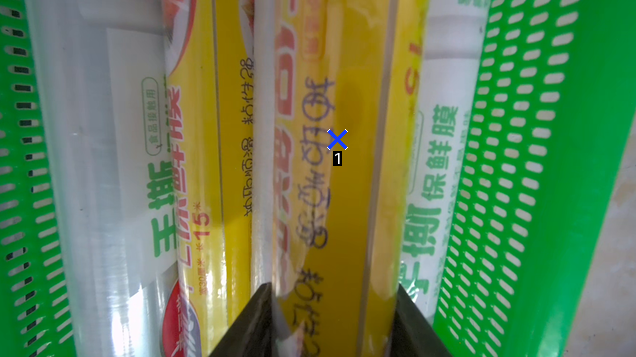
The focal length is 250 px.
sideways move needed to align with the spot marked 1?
Right 0.1in
